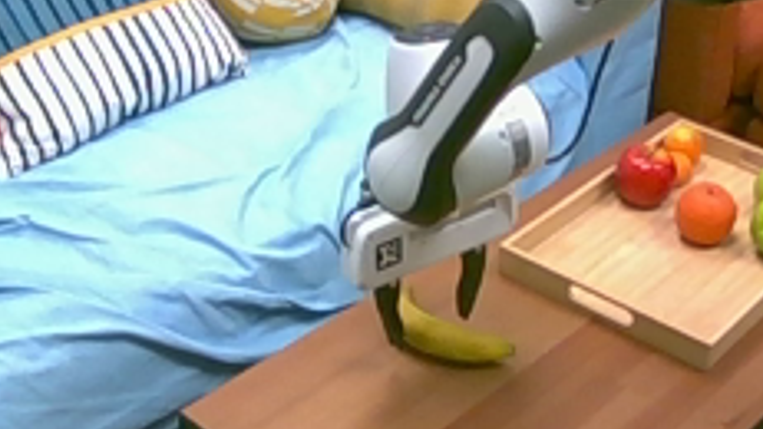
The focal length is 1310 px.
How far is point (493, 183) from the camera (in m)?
1.17
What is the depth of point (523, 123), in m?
1.18
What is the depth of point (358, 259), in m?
1.28
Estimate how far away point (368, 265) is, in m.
1.29
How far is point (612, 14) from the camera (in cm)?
100.5
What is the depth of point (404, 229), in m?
1.30
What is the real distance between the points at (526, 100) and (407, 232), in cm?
20.2
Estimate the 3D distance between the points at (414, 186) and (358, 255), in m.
0.18
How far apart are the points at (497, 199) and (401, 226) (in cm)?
11.9
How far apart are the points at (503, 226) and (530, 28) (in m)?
0.40
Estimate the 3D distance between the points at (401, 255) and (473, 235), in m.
0.09
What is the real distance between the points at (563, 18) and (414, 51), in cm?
22.9
